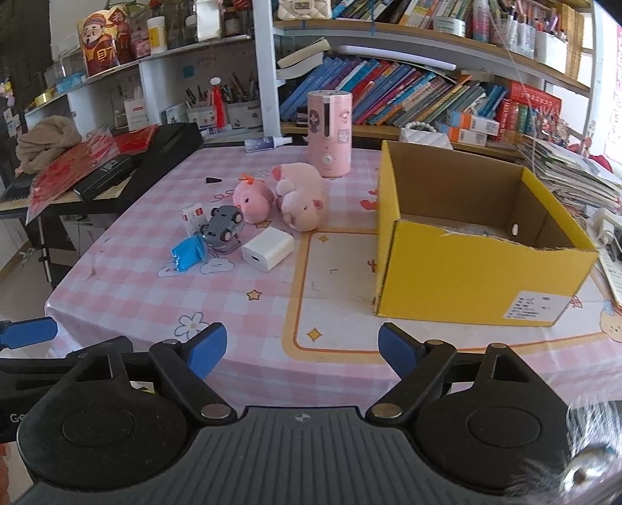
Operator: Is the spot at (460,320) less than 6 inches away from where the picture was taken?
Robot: nope
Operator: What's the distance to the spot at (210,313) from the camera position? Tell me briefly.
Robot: Around 11.8 inches.
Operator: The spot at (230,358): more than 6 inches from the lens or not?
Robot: yep
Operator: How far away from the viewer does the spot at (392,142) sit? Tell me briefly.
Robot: Looks like 14.5 inches.
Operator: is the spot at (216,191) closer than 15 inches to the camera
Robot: nope
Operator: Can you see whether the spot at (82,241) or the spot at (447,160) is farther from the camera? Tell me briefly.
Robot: The spot at (82,241), I'd say.
